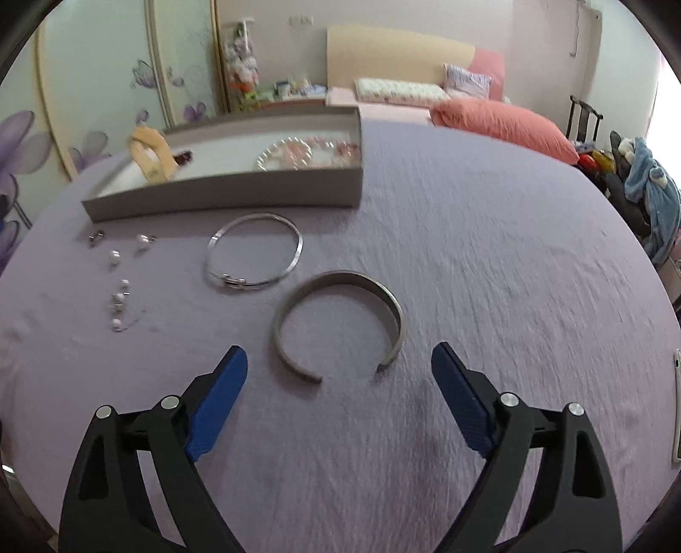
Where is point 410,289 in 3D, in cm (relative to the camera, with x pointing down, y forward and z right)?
(0.8, 15.2, 4.1)

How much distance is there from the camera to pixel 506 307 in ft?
0.47

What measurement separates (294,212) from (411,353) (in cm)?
13.4

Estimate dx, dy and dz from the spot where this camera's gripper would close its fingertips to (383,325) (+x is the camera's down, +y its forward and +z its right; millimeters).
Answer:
(-10, 8, 22)

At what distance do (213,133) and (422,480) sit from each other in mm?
448

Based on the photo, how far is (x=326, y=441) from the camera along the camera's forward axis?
99 millimetres

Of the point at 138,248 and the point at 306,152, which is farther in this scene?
the point at 306,152

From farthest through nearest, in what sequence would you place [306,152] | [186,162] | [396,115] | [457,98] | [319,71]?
[319,71], [396,115], [457,98], [186,162], [306,152]

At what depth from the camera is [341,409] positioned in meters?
0.11

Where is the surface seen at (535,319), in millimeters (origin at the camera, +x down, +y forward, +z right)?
(28, 135, 127)

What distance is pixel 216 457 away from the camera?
0.09m

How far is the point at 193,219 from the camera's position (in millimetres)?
197

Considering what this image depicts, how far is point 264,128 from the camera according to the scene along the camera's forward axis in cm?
31.9

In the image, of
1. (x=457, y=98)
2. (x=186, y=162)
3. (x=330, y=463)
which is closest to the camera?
(x=330, y=463)

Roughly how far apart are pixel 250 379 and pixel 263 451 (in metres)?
0.04

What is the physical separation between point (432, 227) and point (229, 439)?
19.0 cm

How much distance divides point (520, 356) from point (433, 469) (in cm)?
8.1

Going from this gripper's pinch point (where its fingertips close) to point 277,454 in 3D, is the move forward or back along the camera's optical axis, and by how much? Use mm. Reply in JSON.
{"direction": "back", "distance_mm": 35}

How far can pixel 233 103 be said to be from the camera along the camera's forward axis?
5.581ft

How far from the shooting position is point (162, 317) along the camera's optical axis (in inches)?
5.37

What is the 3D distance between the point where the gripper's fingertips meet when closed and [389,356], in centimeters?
2.4

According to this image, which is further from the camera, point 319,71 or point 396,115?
point 319,71

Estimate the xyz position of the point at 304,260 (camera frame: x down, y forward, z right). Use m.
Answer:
(-0.010, 0.167, -0.023)

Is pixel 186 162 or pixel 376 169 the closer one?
pixel 376 169

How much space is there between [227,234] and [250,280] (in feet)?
0.17

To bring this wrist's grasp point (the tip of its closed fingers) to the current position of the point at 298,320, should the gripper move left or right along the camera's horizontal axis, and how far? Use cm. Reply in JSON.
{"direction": "left", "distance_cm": 2.4}

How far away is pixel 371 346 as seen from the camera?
0.424 feet
